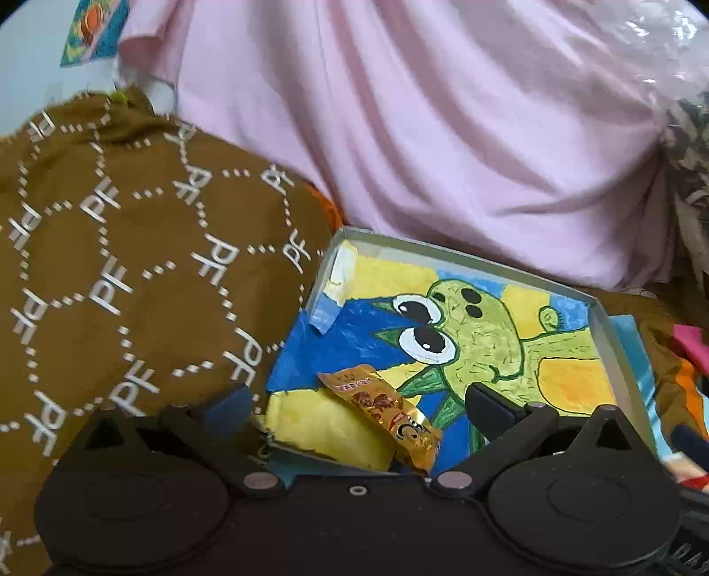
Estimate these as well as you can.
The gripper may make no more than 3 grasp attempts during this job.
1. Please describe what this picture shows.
The picture shows a black gripper in front of a shallow box with a painted cartoon creature and a shiny wrapped packet inside, with pink and brown cloths around it.
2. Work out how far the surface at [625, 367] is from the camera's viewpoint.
28.2 centimeters
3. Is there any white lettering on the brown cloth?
Yes, there is.
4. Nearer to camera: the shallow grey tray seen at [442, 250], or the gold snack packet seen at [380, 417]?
The gold snack packet
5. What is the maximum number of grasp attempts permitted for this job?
The maximum permitted is 3 grasp attempts.
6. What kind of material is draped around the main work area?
The area is surrounded by draped fabric, including a plain pink cloth and a brown cloth with a white pattern.
